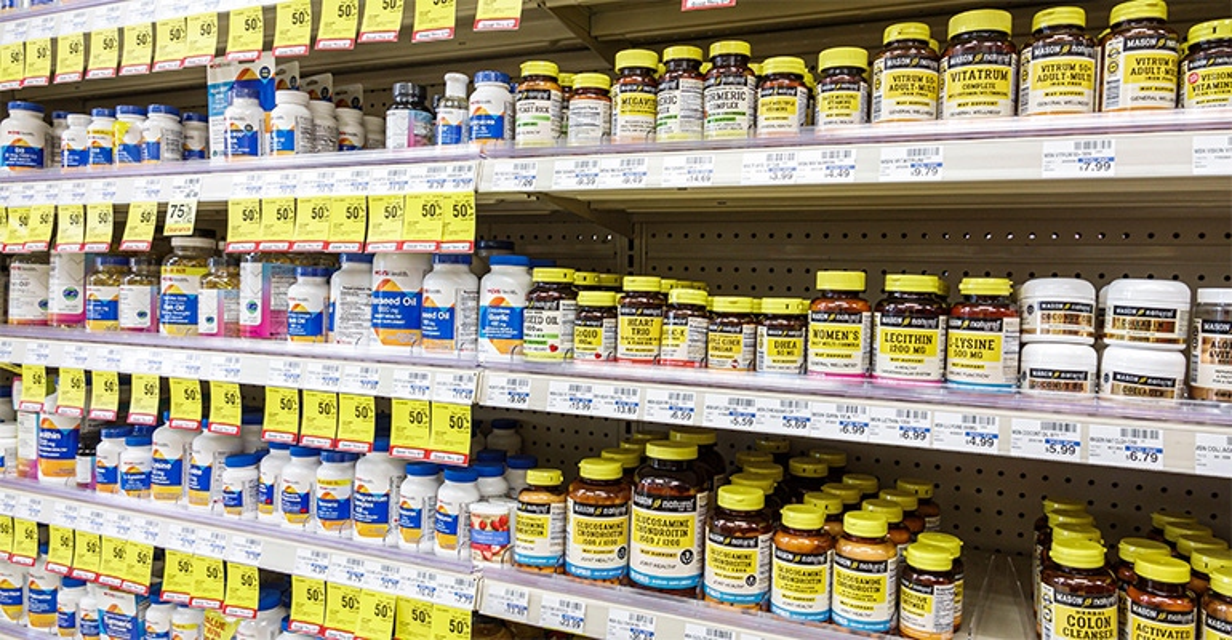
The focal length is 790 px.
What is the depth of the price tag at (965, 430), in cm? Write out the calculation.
Edge pixels: (931, 429), (999, 435)
Physical span ≈ 9.0 cm
Span in pixels = √((999 − 931)² + (435 − 429)²) = 68 px
Depth = focal length × physical span / span in pixels = 790 × 9.0 / 68 = 104.6 cm
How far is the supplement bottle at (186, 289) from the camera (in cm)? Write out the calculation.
Edge pixels: (193, 236), (172, 335)
Physical span ≈ 22.0 cm
Span in pixels = √((193 − 172)² + (335 − 236)²) = 101 px
Depth = focal length × physical span / span in pixels = 790 × 22.0 / 101 = 172.1 cm
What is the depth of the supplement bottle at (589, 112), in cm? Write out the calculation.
Edge pixels: (590, 72), (588, 144)
Physical span ≈ 11.9 cm
Span in pixels = √((590 − 588)² + (144 − 72)²) = 72 px
Depth = focal length × physical span / span in pixels = 790 × 11.9 / 72 = 130.6 cm
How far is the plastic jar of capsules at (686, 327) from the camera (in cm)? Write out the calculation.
Edge pixels: (688, 287), (681, 366)
Physical span ≈ 12.8 cm
Span in pixels = √((688 − 681)² + (366 − 287)²) = 79 px
Depth = focal length × physical span / span in pixels = 790 × 12.8 / 79 = 128.0 cm
